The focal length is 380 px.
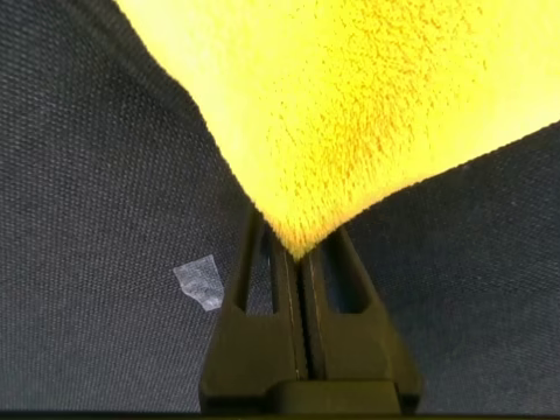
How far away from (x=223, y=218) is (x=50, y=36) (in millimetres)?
78

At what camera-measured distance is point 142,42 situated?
0.333ft

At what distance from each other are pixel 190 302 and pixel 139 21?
10.6 cm

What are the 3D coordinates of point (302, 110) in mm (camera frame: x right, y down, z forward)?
(6, -27, 104)

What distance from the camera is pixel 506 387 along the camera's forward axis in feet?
0.631

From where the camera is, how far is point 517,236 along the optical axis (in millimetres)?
148

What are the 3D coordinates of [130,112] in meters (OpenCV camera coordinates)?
(-0.047, -0.031, 0.116)

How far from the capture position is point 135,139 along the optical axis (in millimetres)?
120

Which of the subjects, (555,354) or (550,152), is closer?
(550,152)

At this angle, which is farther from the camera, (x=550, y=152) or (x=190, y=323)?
(x=190, y=323)

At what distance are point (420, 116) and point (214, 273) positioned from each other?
0.092m

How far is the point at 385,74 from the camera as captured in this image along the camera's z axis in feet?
0.338

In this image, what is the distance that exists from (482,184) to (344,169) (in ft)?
0.192

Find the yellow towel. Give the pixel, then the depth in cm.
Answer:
(376, 95), 10.5 cm

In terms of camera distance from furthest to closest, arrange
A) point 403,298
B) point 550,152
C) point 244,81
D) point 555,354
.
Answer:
point 555,354, point 403,298, point 550,152, point 244,81

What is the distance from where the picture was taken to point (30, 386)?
0.176m

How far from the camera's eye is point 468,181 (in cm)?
13.5

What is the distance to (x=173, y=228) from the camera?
0.137m
